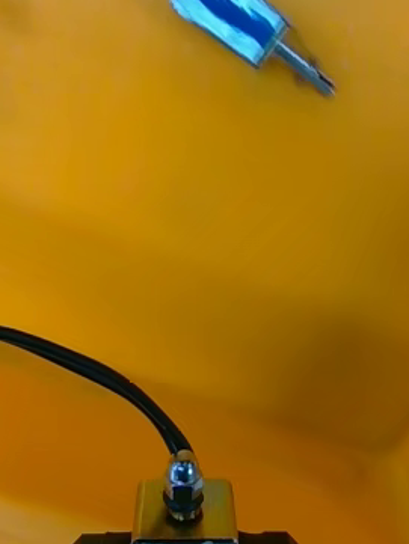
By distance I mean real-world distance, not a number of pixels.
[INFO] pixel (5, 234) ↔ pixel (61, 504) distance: 8.8 centimetres.
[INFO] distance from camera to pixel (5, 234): 19.8 centimetres.
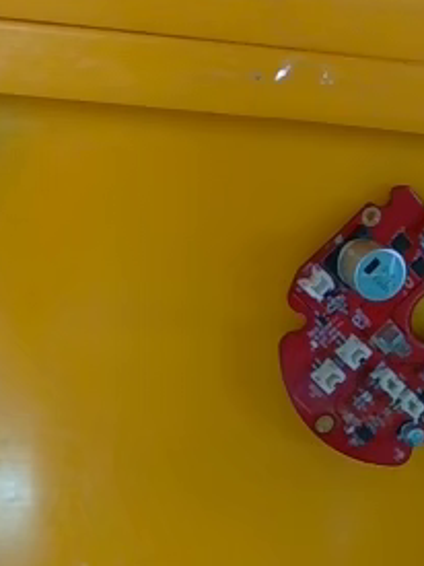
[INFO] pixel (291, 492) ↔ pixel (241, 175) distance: 12.0 centimetres.
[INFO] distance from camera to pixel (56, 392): 26.8 centimetres.
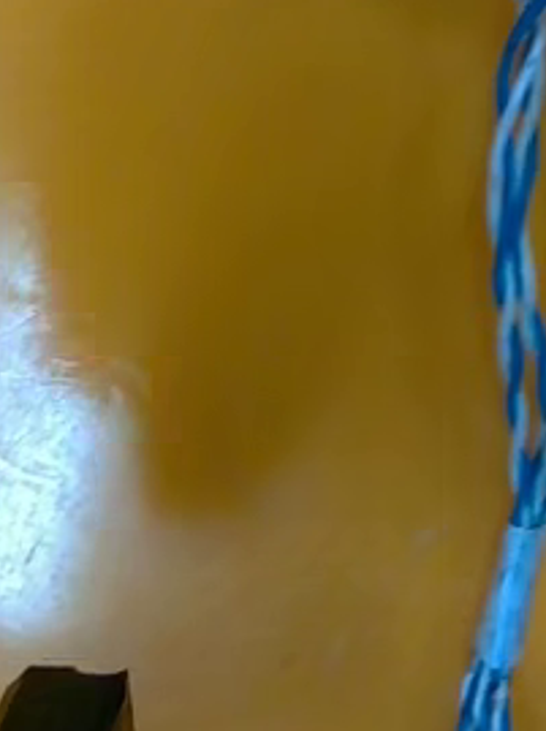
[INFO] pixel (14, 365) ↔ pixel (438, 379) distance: 4.6 centimetres.
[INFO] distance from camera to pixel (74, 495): 12.8 centimetres.
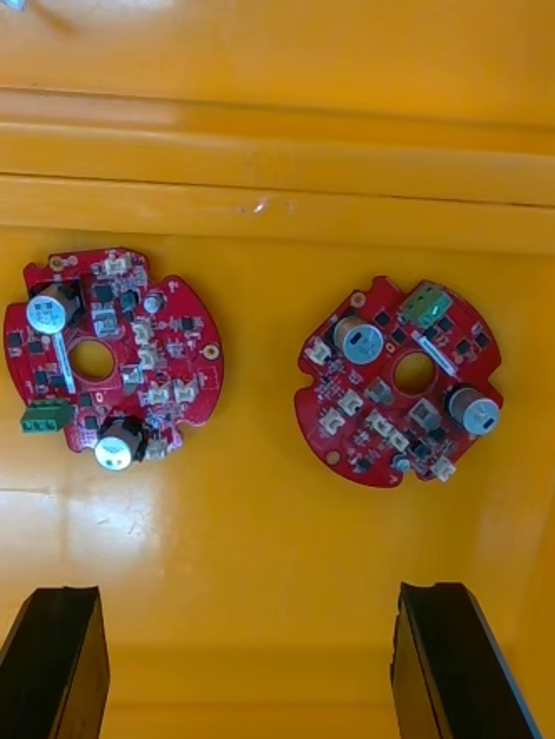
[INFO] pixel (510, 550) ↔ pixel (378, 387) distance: 12.3 centimetres.
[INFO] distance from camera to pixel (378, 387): 27.9 centimetres.
